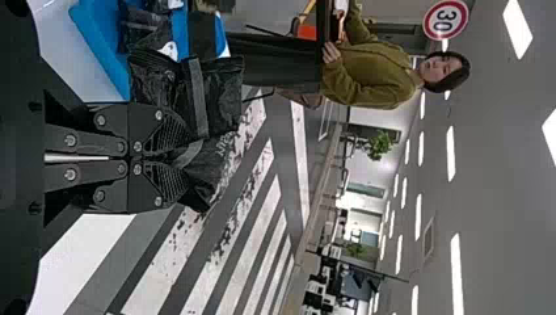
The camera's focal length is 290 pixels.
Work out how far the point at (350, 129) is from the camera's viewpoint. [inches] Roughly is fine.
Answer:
About 360 inches
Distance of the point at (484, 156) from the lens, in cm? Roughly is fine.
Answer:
About 398 centimetres
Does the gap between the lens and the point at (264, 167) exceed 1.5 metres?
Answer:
Yes
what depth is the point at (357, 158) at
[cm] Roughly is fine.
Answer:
About 893 centimetres
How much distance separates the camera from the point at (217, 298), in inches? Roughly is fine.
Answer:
About 116 inches
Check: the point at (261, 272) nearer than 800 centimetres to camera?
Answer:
Yes
